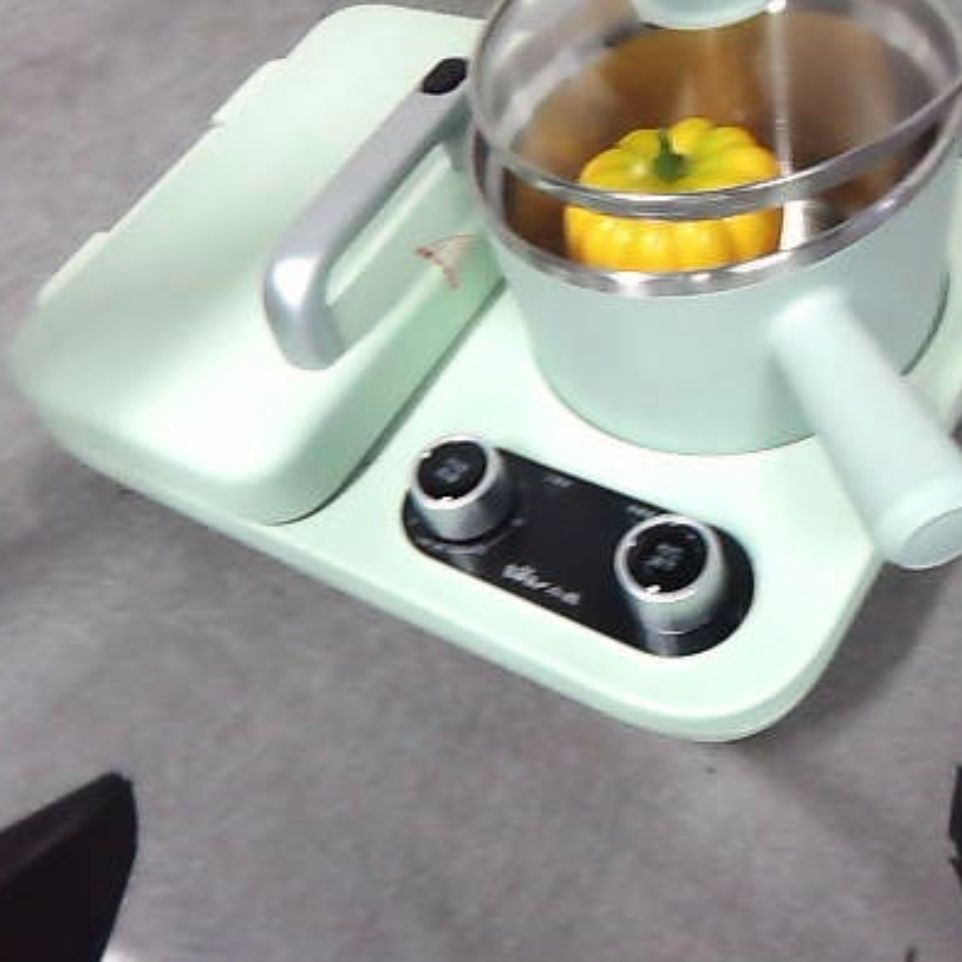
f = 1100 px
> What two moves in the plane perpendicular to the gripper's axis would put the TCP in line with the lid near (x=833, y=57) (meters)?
right 0.096 m, then up 0.089 m
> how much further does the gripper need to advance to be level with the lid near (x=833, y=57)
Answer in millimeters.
approx. 295 mm
